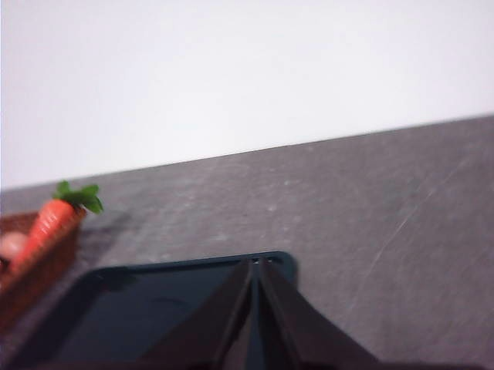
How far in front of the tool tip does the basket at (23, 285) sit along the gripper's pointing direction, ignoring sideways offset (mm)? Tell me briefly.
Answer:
Roughly 212 millimetres.
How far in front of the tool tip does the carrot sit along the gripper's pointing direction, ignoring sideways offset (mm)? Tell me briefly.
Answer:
Roughly 310 millimetres.
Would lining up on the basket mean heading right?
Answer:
Nope
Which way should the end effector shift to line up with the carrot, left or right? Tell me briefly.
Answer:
Left, judging by the image.
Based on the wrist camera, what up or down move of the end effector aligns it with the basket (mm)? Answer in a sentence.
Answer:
Go 170 millimetres down.
